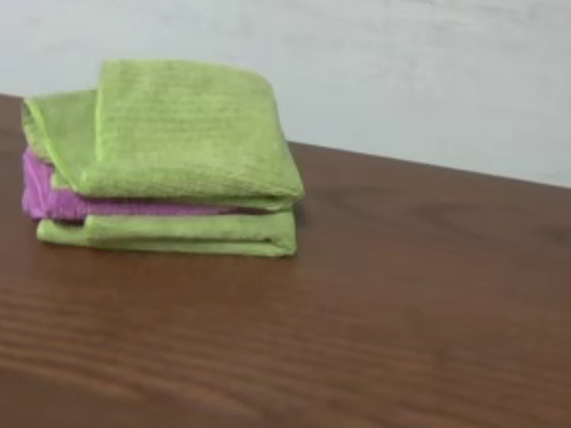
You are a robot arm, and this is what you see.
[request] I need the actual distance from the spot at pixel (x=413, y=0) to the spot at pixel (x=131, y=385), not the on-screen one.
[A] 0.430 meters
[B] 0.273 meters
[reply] A
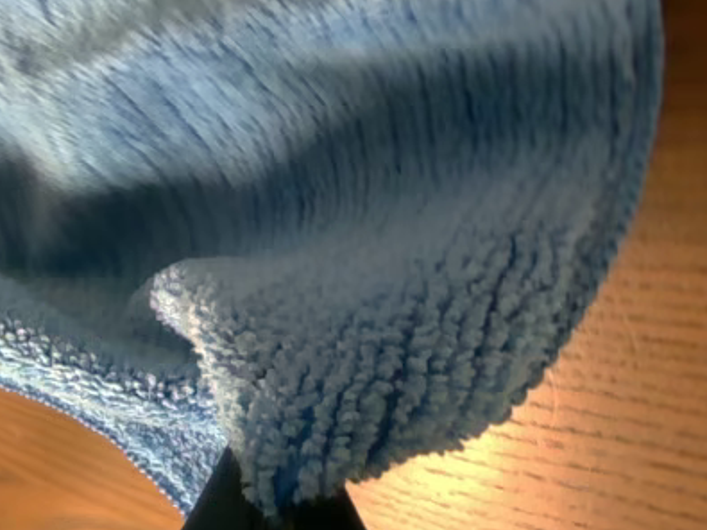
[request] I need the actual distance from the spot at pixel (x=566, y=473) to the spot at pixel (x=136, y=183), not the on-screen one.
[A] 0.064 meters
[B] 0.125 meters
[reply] B
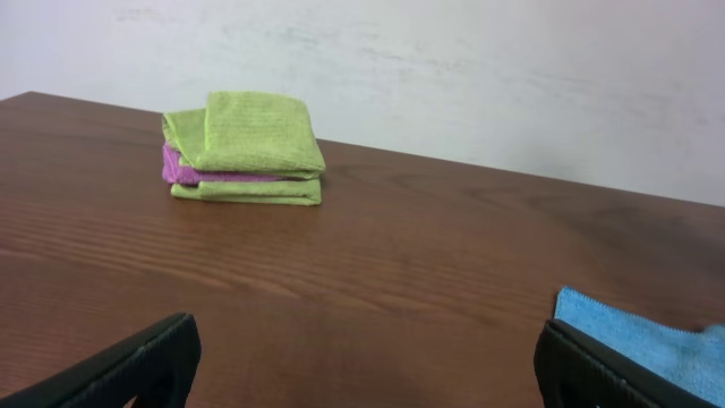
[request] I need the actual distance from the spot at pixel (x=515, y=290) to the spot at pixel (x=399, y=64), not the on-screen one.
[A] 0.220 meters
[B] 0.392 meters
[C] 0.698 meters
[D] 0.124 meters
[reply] B
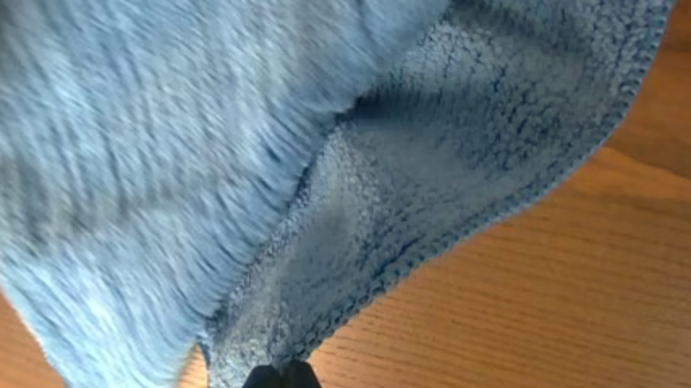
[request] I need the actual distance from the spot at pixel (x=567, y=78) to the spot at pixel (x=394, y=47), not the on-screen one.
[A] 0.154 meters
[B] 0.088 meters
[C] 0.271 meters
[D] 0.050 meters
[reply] D
